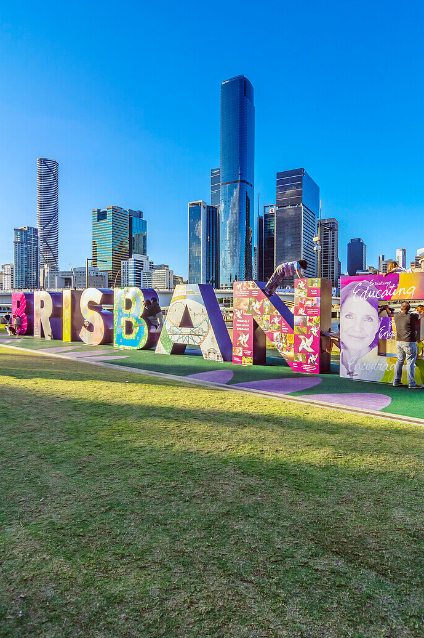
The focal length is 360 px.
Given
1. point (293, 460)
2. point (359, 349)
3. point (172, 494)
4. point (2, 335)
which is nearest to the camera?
point (172, 494)

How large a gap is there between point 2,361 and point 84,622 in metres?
12.7

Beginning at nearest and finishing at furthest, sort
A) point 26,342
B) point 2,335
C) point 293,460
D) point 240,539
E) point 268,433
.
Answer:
point 240,539 < point 293,460 < point 268,433 < point 26,342 < point 2,335

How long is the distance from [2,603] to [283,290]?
248 feet

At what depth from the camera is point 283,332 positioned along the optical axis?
1187cm

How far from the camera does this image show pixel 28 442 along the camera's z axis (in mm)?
5098

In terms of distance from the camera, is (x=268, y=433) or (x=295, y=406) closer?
(x=268, y=433)

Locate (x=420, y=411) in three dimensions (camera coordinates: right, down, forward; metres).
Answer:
(4.00, 1.78, 6.93)

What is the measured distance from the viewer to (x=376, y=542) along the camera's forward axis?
293 cm

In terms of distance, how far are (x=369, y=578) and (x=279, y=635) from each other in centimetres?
85

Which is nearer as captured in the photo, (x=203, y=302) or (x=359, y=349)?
(x=359, y=349)

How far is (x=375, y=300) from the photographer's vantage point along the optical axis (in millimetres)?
9856

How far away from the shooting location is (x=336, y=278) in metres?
47.8

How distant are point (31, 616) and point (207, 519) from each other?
1.46 metres

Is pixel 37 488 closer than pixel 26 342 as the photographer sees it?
Yes

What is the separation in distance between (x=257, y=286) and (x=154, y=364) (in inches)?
179

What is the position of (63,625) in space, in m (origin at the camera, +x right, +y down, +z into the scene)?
(-0.86, 1.78, 2.14)

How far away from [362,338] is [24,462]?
28.7 feet

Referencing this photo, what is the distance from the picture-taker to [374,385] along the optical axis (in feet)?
31.3

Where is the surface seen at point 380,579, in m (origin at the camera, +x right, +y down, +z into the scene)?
(1.16, 1.80, 2.52)

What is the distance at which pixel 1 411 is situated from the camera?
6692 mm

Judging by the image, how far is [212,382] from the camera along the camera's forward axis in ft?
32.1

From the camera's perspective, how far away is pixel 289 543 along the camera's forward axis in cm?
290
